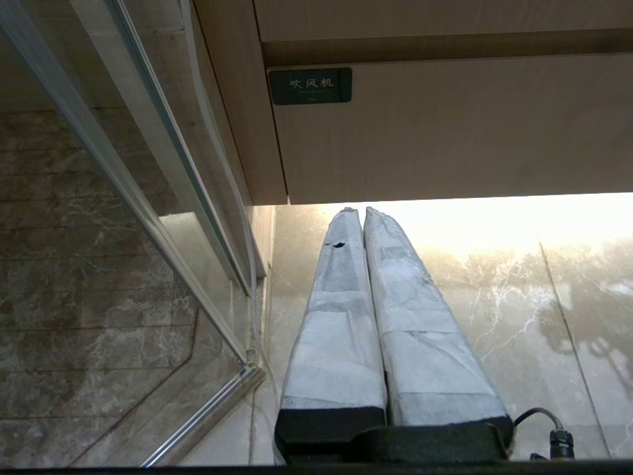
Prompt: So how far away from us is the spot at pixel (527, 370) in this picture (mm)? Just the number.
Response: 720

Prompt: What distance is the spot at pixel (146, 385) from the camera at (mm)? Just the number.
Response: 705

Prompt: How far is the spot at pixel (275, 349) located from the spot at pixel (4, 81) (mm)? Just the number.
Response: 900

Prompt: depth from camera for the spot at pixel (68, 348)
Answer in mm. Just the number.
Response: 741

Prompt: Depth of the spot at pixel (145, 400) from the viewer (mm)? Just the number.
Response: 693

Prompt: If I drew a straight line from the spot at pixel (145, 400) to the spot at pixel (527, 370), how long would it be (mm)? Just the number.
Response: 646

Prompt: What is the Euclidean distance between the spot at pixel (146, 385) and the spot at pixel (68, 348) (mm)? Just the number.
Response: 163

